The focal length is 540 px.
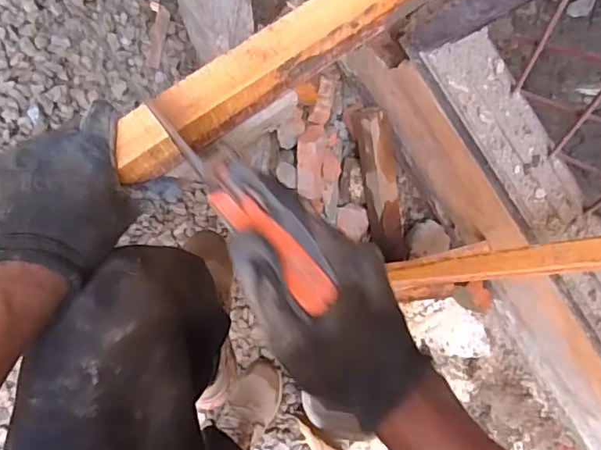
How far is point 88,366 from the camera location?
37.3 centimetres

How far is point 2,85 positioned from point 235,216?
784 millimetres

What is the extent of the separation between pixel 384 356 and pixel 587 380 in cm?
99.1

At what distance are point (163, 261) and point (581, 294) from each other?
73.0cm

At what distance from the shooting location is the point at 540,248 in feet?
2.508

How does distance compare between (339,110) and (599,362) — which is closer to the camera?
(599,362)

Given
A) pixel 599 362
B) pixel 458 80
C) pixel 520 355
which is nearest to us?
pixel 458 80

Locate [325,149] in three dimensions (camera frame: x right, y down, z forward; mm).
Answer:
(55, -170, 1201)

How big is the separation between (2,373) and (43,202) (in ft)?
0.374

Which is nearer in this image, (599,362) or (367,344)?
(367,344)

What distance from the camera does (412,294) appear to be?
3.982 feet

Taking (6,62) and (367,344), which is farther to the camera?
(6,62)

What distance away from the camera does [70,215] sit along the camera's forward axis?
0.362 meters

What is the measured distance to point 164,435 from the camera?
401 millimetres

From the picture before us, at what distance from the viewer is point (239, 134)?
48.4cm

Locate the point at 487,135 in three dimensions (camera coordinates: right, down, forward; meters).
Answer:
(0.296, -0.142, 0.857)

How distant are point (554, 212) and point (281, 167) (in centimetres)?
54.6

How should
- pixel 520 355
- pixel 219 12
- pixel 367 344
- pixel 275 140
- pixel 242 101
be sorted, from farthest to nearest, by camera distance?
pixel 520 355
pixel 275 140
pixel 242 101
pixel 219 12
pixel 367 344

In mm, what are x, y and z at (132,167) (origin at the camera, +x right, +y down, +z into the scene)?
(-130, -45, 413)

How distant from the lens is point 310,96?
1.147 metres

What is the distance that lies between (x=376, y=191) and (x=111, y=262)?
2.615ft

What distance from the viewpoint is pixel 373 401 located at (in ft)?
0.993

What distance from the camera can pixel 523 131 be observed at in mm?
856
